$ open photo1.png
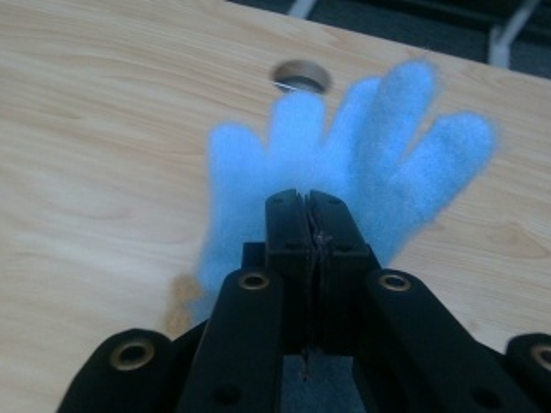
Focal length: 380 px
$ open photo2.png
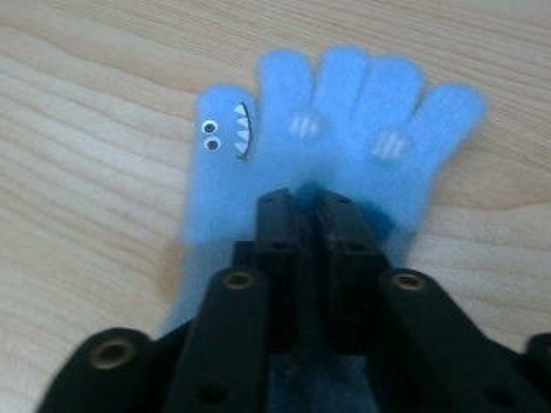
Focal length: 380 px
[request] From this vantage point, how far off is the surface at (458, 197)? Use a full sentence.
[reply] The image puts the surface at (458, 197) at a depth of 12.5 centimetres.
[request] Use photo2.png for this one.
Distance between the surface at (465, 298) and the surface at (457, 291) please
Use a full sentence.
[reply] As the crow flies, the surface at (465, 298) to the surface at (457, 291) is 0.3 centimetres.
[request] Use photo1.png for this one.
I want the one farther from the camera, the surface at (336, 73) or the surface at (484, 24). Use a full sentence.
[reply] Looking at the surface at (336, 73) and the surface at (484, 24), the one further back is the surface at (484, 24).
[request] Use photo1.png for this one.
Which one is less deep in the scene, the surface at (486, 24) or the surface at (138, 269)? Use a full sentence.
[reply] Of the surface at (486, 24) and the surface at (138, 269), the shallower in depth is the surface at (138, 269).
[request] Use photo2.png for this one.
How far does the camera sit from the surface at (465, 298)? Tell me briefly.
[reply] The surface at (465, 298) sits 11.0 centimetres from the camera.
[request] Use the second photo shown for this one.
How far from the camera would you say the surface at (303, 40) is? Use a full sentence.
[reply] As far as I can tell, the surface at (303, 40) is 15.3 centimetres from the camera.
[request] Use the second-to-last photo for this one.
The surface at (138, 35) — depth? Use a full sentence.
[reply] The surface at (138, 35) appears at a camera distance of 32.3 centimetres.
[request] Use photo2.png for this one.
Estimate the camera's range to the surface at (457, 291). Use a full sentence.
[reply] The camera sees the surface at (457, 291) at a depth of 11.2 centimetres.
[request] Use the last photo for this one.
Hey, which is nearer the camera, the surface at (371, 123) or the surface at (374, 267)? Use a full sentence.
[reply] Looking at the surface at (371, 123) and the surface at (374, 267), what sits nearer the lens is the surface at (374, 267).
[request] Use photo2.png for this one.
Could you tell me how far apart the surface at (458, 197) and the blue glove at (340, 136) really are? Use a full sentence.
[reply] The straight-line distance between the surface at (458, 197) and the blue glove at (340, 136) is 4.4 centimetres.
